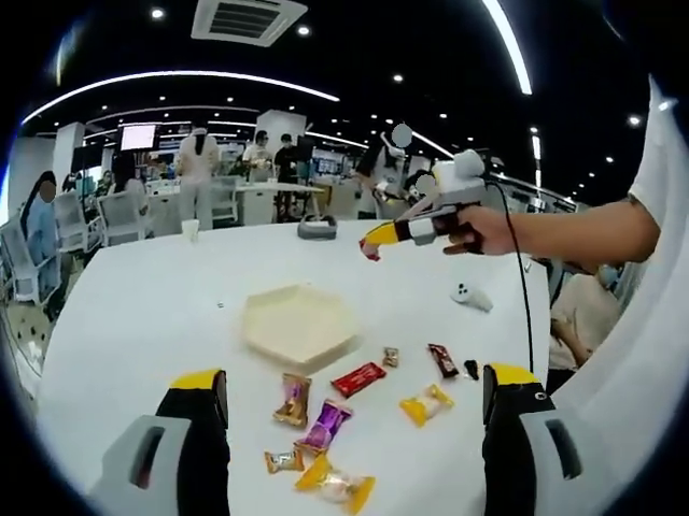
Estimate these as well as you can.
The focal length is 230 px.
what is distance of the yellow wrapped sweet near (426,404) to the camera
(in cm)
26.1
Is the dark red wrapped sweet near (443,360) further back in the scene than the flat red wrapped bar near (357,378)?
Yes
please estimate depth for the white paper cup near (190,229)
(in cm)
66.1
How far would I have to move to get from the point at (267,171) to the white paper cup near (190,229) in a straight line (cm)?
332.3
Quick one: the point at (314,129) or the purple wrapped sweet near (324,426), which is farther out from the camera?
point at (314,129)
